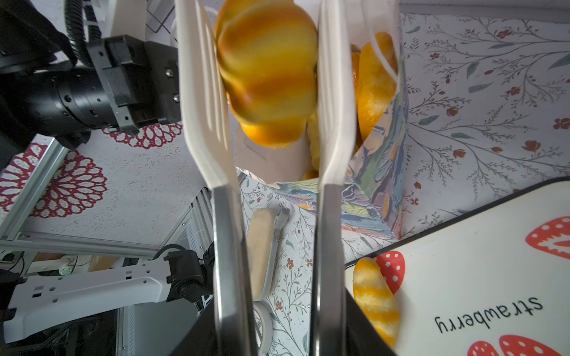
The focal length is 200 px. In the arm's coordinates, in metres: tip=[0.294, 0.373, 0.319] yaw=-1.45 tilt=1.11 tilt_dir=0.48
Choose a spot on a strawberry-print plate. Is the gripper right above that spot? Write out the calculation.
Strawberry-print plate: at (476, 277)
Where the gripper would land: (389, 292)
Gap right in the picture ≈ 0.101 m
Gap up in the picture ≈ 0.013 m
Picture right, in the arm's axes = (cos(yaw), sin(yaw)) = (cos(-1.45), sin(-1.45)) = (0.121, -0.993)
Picture up, in the arm's axes = (-sin(yaw), cos(yaw)) = (0.993, 0.121)
Move = gap right × picture right + gap up × picture up = 0.101 × (0.121, -0.993) + 0.013 × (0.993, 0.121) = (0.025, -0.099) m
Target = tip + move = (0.294, 0.373) + (0.025, -0.099) = (0.319, 0.274) m
Length of the move = √(0.025² + (-0.099)²) = 0.102 m
Lined up (within 0.02 m)? 0.102 ≥ 0.02, so no
